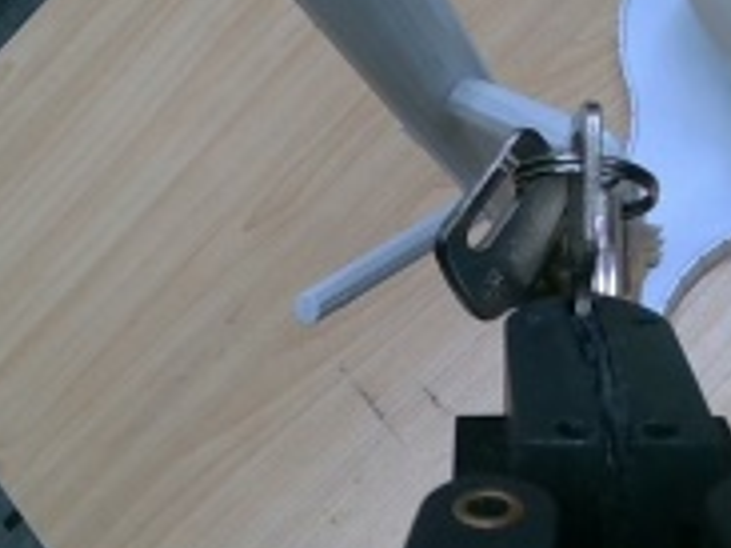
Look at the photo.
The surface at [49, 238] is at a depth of 42.8cm.
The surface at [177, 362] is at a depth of 38.6cm.
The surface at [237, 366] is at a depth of 37.5cm.
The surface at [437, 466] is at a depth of 33.1cm.
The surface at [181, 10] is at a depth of 43.5cm.
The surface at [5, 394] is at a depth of 41.4cm.
